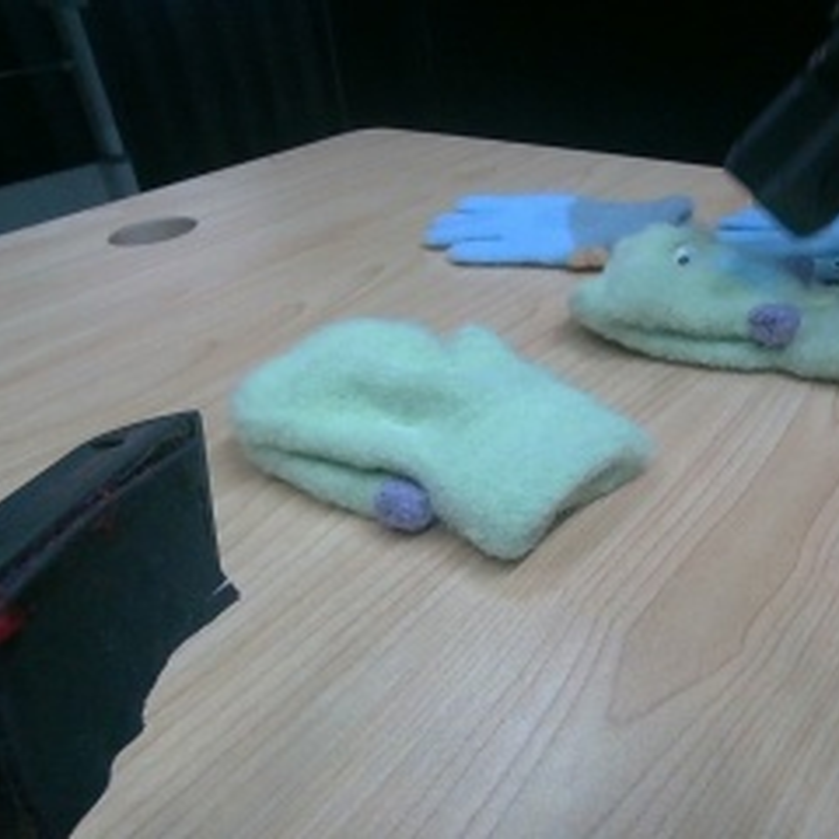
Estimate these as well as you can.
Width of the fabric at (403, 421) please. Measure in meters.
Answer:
0.107 m wide.
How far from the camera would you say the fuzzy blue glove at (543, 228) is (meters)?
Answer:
It's about 0.367 m away.
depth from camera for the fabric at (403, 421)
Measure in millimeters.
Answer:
Roughly 217 mm from the viewpoint.
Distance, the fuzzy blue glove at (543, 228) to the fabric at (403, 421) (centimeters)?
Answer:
Around 18.1 cm, point to point.
